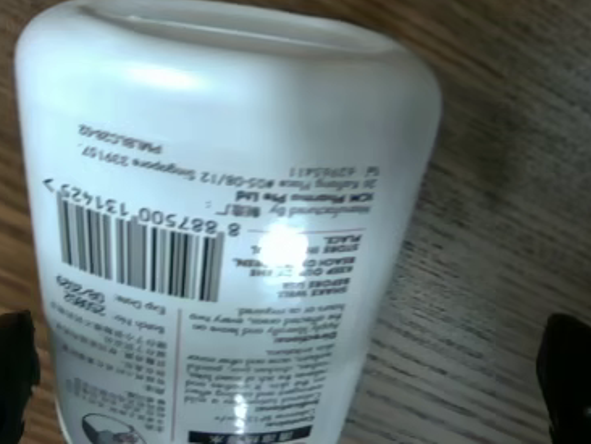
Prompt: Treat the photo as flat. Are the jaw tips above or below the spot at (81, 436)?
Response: above

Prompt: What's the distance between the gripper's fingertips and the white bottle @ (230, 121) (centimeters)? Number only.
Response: 4.8

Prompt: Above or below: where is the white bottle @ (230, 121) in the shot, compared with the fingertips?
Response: above

